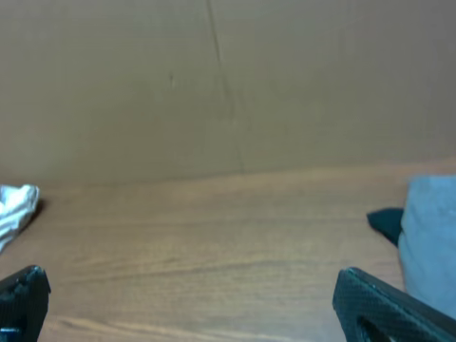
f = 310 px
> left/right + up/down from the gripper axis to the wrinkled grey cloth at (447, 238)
right 322 mm and down 168 mm
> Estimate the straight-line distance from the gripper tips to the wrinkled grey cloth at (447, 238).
about 438 mm
